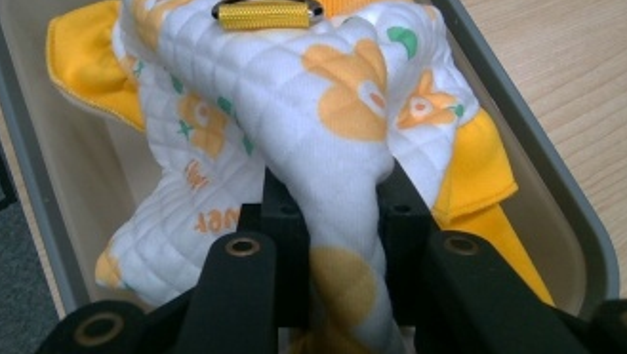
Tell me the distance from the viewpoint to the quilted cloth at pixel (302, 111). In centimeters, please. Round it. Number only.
8

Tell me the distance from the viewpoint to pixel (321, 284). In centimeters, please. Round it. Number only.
8

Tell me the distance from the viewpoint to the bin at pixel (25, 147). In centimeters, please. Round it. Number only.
16

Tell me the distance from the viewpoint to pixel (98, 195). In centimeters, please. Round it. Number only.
20

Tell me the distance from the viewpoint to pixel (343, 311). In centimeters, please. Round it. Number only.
8

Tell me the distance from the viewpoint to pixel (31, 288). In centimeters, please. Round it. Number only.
81

